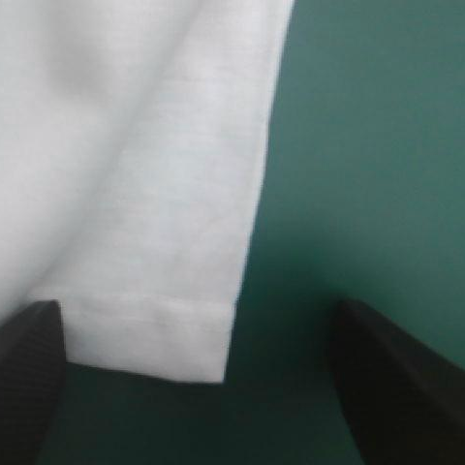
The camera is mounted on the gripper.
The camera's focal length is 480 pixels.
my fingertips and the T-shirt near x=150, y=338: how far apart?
0.5 in
